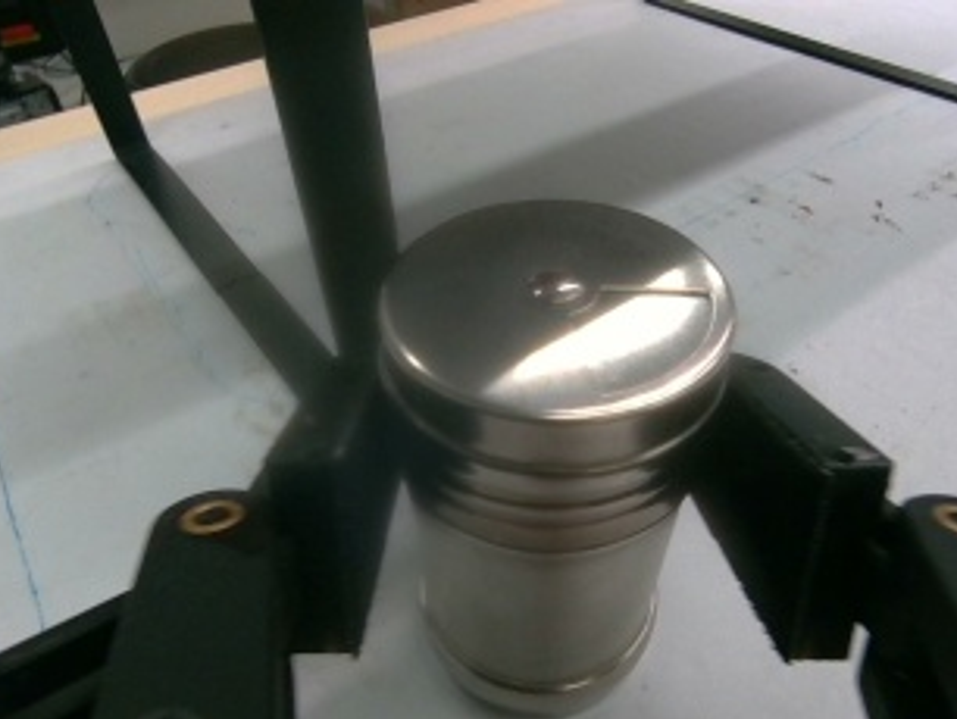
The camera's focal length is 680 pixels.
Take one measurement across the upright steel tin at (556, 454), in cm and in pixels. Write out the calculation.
Actual size: about 6.8 cm
Edges: (556, 201), (556, 704)
Size in pixels = 704 - 201 = 503 px
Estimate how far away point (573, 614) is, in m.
0.082
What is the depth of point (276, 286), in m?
0.210
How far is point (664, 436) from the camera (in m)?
0.067
